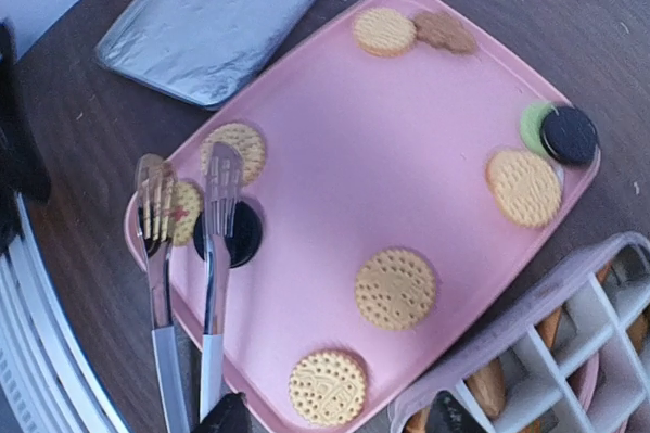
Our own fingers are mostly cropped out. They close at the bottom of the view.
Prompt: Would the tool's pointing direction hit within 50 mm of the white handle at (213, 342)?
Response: No.

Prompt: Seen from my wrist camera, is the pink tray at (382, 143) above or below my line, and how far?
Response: 32 mm up.

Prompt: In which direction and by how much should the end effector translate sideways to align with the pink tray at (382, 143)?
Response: 32 mm right.

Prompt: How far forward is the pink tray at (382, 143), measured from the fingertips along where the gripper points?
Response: 180 mm.

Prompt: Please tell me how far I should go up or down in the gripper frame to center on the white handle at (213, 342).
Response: 61 mm down.

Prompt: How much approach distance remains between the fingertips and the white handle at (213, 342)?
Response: 89 mm.

